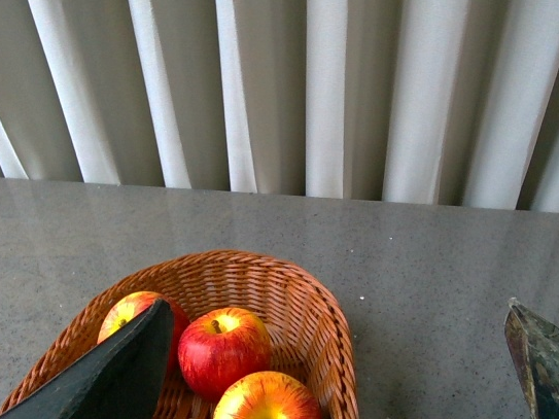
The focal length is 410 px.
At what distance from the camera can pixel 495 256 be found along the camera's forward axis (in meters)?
0.533

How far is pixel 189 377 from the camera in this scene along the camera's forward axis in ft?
0.989

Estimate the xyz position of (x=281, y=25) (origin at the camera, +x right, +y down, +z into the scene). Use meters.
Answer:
(0.003, -0.261, 0.593)

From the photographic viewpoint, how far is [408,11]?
0.548 meters

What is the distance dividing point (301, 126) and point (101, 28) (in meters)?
0.338

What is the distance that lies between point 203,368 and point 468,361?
0.255 m

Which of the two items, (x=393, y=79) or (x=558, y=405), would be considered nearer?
(x=558, y=405)

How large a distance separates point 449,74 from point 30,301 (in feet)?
1.976

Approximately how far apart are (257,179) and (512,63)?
404 millimetres

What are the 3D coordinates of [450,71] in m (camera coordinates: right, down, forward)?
(0.231, -0.187, 0.553)

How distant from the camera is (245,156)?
66.2cm

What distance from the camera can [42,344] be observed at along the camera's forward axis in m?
0.423

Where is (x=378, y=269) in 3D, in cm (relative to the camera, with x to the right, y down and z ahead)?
(12.6, 7.6, 51.5)

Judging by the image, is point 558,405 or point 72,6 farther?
point 72,6

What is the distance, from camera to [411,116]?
23.63 inches

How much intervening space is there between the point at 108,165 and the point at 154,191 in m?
0.089

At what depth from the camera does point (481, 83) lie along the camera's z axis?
0.599 m

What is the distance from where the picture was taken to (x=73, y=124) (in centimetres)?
69.5

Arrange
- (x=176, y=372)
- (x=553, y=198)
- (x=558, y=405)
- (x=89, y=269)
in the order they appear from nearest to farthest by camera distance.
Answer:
1. (x=558, y=405)
2. (x=176, y=372)
3. (x=89, y=269)
4. (x=553, y=198)

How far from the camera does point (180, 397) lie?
0.338 m

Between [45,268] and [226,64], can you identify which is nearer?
[45,268]

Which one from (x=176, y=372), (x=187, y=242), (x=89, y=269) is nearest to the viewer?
(x=176, y=372)

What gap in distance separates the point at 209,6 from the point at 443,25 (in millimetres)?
326
